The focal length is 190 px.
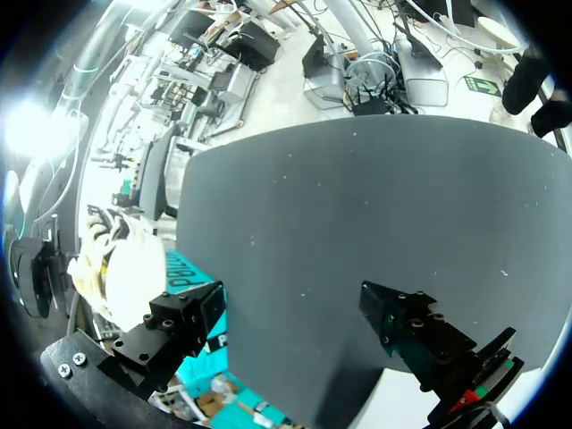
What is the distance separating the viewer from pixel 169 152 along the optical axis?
41.14 inches

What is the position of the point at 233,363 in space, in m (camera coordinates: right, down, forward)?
(-0.165, 0.411, 0.408)

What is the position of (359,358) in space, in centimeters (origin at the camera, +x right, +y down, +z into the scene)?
(10.7, 21.7, 22.2)

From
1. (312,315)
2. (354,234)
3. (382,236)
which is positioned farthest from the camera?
(312,315)

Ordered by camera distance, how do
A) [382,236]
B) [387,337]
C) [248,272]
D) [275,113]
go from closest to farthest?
[387,337] → [382,236] → [248,272] → [275,113]

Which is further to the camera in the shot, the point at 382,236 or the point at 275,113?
the point at 275,113

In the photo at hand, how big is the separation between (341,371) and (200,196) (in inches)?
23.19

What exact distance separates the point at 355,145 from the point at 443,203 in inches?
6.13

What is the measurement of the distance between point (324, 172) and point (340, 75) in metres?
0.868

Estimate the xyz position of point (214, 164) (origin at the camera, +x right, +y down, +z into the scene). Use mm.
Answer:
(-225, -163, 509)

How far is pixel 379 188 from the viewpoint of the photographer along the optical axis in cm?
23.7

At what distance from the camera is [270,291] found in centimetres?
34.0

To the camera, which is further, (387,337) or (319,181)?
(319,181)

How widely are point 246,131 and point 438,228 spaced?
1.806m

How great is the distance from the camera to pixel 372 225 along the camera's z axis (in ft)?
0.787

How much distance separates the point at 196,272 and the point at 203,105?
2.173 metres

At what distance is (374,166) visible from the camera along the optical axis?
243 mm

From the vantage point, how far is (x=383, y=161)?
0.234m

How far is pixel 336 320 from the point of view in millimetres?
257

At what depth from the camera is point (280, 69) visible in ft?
4.879

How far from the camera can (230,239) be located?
427mm

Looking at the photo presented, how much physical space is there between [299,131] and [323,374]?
455 mm

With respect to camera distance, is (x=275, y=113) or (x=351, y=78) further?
(x=275, y=113)
